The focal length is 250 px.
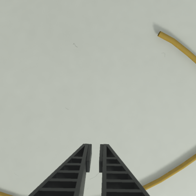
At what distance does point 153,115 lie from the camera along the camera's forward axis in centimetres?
23.3

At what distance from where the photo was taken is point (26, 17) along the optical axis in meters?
0.21

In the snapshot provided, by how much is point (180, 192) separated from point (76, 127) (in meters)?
0.13

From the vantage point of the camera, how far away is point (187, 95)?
8.92 inches

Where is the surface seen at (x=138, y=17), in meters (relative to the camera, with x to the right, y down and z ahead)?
(0.034, -0.067, 0.209)

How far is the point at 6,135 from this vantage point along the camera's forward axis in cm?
24.2

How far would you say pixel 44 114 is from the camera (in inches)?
9.26

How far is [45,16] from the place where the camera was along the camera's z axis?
0.691 ft

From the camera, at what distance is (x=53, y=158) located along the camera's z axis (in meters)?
0.25

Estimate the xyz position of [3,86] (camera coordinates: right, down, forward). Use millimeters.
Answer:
(-85, -10, 229)

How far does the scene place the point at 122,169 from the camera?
12.8 centimetres

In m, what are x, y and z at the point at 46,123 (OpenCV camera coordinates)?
(-0.048, 0.024, 0.238)

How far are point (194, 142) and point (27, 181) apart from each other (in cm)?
17.0

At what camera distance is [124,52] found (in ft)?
0.71
